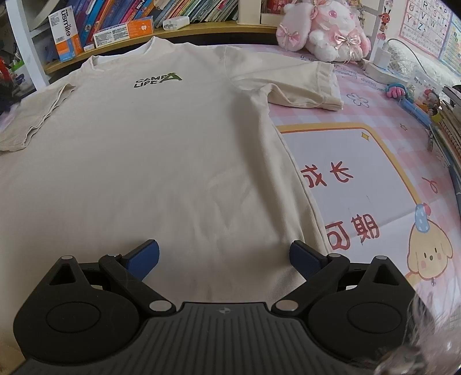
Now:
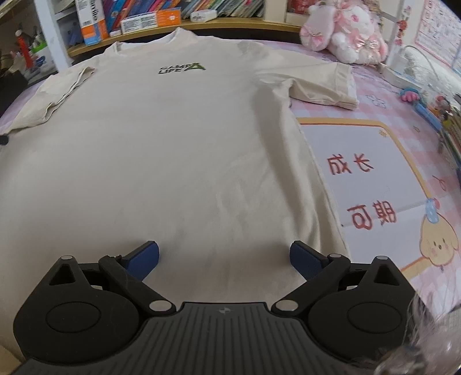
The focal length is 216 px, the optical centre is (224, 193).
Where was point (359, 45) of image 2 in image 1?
[339, 42]
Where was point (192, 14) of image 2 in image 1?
[164, 23]
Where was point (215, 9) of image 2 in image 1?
[187, 15]
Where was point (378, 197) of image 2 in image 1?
[357, 211]
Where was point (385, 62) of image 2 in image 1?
[367, 58]
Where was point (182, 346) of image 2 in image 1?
on the gripper
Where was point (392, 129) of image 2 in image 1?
[376, 129]
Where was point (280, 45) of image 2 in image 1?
[255, 48]
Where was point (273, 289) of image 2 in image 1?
hidden
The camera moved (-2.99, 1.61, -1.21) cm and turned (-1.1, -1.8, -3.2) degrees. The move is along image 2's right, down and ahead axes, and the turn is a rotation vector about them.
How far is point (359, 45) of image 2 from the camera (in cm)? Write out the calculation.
Same point in image 1: (339, 42)
Lens distortion: too large to triangulate
Depth by eye ~ 32.9 cm
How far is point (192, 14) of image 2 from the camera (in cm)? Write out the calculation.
Same point in image 1: (164, 23)
Lens distortion: too large to triangulate
Depth by eye ~ 38.6 cm
